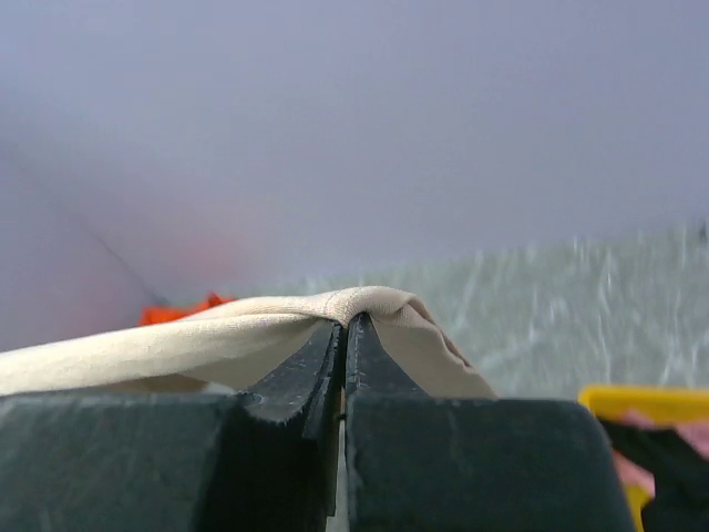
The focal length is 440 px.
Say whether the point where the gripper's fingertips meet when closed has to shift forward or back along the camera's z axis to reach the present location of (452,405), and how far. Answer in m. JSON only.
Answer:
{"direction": "back", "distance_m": 0.116}

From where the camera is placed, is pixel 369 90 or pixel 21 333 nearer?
pixel 369 90

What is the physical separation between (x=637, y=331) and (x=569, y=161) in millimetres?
263

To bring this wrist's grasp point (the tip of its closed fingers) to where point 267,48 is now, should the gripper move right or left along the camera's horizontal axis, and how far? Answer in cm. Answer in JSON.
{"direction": "left", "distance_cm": 12.8}

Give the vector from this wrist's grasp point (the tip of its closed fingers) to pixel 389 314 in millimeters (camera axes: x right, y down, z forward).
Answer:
(14, -1, 2)

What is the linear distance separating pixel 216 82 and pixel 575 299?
2.092 feet

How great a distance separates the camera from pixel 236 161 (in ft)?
2.48

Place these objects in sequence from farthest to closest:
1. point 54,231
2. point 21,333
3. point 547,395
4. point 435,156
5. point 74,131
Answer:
point 54,231 > point 21,333 > point 74,131 > point 435,156 > point 547,395

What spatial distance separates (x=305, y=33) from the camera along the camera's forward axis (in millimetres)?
577

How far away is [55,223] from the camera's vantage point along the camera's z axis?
0.91 m

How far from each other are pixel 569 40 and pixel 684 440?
0.48 meters

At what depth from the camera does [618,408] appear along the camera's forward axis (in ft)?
1.65

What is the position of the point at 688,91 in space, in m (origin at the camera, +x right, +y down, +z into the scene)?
(0.414, -0.220, 0.548)

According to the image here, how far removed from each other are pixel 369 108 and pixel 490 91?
0.562 feet

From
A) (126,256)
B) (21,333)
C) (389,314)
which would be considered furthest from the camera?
(126,256)

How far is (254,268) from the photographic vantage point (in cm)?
96.8

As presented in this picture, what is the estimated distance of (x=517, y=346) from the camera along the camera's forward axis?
0.65 metres

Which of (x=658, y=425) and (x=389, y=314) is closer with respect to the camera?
(x=389, y=314)

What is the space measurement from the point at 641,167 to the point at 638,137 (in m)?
0.06

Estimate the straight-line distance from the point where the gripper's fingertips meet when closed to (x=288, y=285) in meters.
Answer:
0.81

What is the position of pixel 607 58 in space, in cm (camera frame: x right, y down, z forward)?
(30.4, -25.6, 53.6)

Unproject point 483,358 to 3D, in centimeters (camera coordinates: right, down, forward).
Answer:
(18.1, 14.2, 65.4)

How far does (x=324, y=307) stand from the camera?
138mm

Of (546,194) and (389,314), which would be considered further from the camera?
(546,194)

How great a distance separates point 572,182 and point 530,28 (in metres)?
0.25

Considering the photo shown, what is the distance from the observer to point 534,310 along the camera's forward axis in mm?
680

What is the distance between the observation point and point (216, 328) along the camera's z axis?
0.15 meters
